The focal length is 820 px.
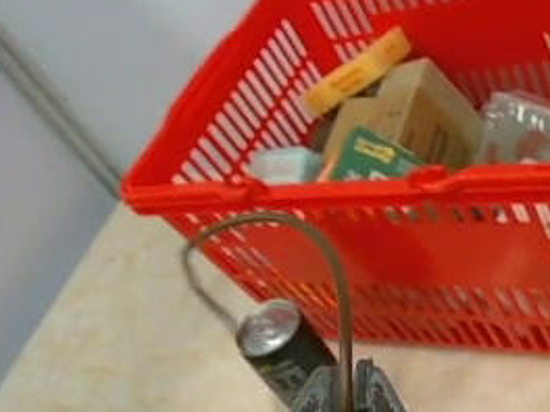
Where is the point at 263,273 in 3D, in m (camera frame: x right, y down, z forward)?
(-0.009, 0.060, 0.718)

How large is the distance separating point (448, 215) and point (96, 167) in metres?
0.80

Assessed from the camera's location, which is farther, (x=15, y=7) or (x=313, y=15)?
(x=15, y=7)

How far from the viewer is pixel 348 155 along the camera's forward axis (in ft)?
2.01

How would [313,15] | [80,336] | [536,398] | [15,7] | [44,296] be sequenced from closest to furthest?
[536,398] → [313,15] → [80,336] → [15,7] → [44,296]

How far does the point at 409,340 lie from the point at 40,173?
2.148 ft

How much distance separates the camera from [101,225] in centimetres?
124.6

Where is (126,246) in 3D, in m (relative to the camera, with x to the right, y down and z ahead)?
(-0.195, 0.056, 1.114)

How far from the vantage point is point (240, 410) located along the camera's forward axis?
0.79 metres

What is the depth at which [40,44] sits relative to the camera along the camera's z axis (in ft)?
3.66

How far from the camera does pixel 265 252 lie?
684 mm

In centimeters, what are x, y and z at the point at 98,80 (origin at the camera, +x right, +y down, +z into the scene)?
(-22.8, -16.3, 112.4)

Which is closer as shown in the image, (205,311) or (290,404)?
(290,404)

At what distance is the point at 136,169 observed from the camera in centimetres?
70.0

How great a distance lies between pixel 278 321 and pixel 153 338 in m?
0.35

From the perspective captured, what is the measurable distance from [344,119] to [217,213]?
18.6 centimetres

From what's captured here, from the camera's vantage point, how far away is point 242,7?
934 mm

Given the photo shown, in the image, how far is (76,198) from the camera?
1.22 meters

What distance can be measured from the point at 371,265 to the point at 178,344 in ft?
1.14

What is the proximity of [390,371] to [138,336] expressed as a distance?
349mm

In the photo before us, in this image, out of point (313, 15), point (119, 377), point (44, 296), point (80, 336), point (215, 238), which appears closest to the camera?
point (215, 238)

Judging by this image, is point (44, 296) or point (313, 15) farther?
point (44, 296)

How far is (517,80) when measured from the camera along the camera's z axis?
0.77 metres
